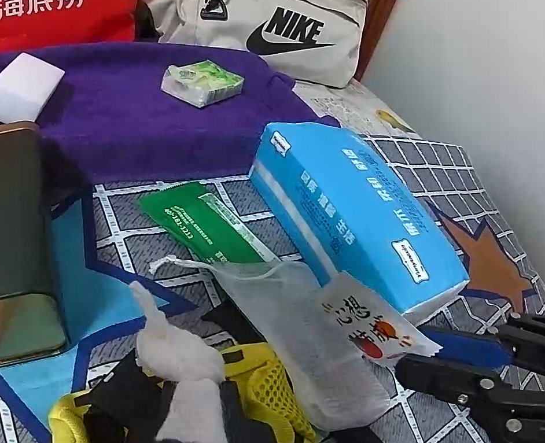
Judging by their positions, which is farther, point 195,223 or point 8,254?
point 195,223

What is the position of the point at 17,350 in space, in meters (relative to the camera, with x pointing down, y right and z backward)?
(0.055, -0.116, -0.124)

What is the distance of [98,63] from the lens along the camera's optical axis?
0.332m

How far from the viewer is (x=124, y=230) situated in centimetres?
20.1

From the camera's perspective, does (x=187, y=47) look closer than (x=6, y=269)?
No

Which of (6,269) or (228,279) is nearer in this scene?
(6,269)

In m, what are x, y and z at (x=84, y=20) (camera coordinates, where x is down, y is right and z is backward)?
(-0.242, -0.189, -0.316)

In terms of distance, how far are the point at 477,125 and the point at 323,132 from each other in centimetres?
49.9

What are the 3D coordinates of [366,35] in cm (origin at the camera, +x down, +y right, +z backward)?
(-41.3, 22.1, -68.9)

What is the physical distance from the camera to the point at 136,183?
0.235 m

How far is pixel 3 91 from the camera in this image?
8.06 inches

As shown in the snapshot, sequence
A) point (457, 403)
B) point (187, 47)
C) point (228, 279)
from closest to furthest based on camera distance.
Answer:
point (457, 403) < point (228, 279) < point (187, 47)

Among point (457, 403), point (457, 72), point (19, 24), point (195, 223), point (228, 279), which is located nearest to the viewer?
point (457, 403)

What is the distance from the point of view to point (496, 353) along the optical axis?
6.04 inches

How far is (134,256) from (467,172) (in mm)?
504

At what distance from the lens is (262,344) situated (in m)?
0.151

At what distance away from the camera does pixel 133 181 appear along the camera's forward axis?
9.23 inches

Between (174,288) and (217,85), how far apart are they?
0.229 meters

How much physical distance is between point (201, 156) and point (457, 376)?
0.209m

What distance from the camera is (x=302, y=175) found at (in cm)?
22.5

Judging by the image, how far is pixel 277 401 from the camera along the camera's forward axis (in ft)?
0.404

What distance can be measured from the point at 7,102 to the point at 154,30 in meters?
0.264

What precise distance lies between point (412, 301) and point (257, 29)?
38.1cm
